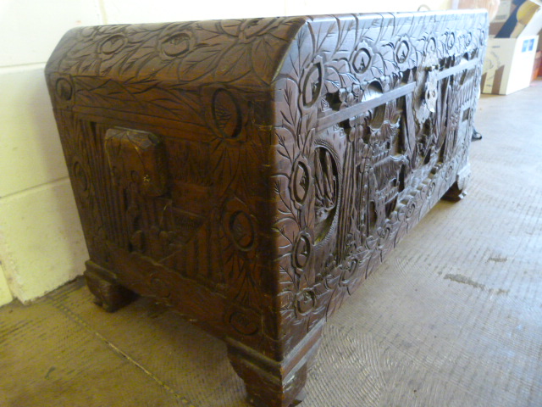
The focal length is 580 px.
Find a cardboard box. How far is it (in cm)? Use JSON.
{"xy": [508, 64], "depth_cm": 282.6}
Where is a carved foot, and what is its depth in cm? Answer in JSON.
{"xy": [107, 288], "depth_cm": 100.8}
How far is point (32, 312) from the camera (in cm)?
104.7
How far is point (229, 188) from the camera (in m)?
0.73
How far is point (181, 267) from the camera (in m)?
0.85
